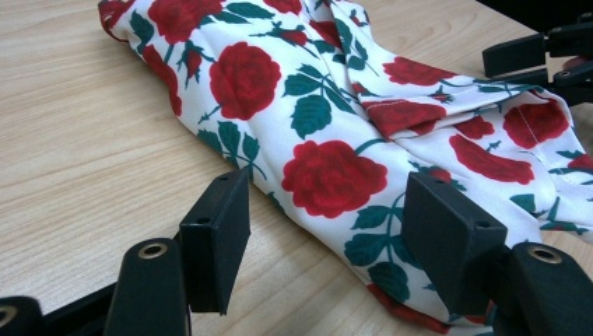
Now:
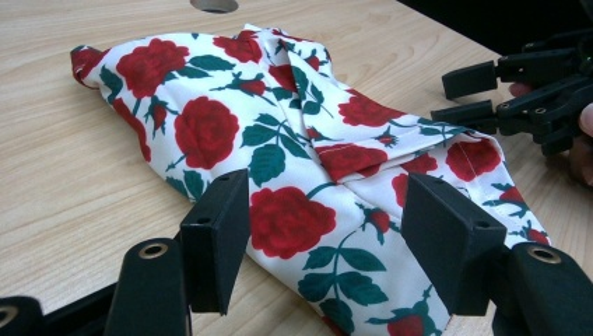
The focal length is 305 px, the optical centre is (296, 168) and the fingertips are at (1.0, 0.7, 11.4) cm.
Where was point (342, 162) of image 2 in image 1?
[395, 117]
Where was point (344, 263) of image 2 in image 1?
[399, 224]
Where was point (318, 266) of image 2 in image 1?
[368, 227]
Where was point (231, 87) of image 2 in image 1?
[271, 35]
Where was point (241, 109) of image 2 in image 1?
[283, 58]
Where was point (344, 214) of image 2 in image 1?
[397, 172]
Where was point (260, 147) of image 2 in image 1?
[304, 97]
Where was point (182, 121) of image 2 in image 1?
[218, 68]
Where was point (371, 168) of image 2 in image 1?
[426, 125]
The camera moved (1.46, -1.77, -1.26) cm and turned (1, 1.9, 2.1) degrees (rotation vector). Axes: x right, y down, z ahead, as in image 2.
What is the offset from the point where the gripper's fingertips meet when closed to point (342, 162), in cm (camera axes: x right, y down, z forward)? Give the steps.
Same point in image 1: (395, 117)
Lens distortion: small
With the camera's turn undone = (395, 117) rotated by (-1, -1.9, -2.1) degrees = (382, 120)
Shift in y = 120 - 162 = -42 px
Pixels from centre = 120 - 168 = -48 px
Depth = (focal length · move down - pixels from centre · move ahead) / shift = (305 · (-1.77) - (-48) · (-1.26)) / (-42) = (-539.85 - 60.48) / (-42) = -600.33 / (-42) = 14.3 cm
Right of the camera = (x - centre x) · depth / focal length = (342 - 296) · 14.3 / 305 = 2.2 cm
Down from the camera = (y - centre y) · depth / focal length = (162 - 168) · 14.3 / 305 = -0.3 cm
From the fingertips = (right, down, depth) - fingertips = (2.2, -0.3, 14.3) - (1.0, 0.7, 11.4) = (1.2, -1.0, 2.9) cm
Between the fingers? no
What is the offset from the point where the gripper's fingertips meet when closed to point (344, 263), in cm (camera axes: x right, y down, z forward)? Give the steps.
Same point in image 1: (399, 224)
Lens distortion: small
With the camera's turn undone = (399, 224) rotated by (-1, -1.9, -2.1) degrees = (390, 225)
Shift in x = 390 - 344 = 46 px
Pixels from centre = 390 - 296 = 94 px
Depth = (focal length · move right - pixels from centre · move ahead) / shift = (305 · 1.46 - 94 · (-1.26)) / 46 = (445.3 - (-118.44)) / 46 = 563.74 / 46 = 12.3 cm
Right of the camera = (x - centre x) · depth / focal length = (344 - 296) · 12.3 / 305 = 1.9 cm
Down from the camera = (y - centre y) · depth / focal length = (263 - 168) · 12.3 / 305 = 3.8 cm
From the fingertips = (right, down, depth) - fingertips = (1.9, 3.8, 12.3) - (1.0, 0.7, 11.4) = (0.9, 3.1, 0.9) cm
Between the fingers? no
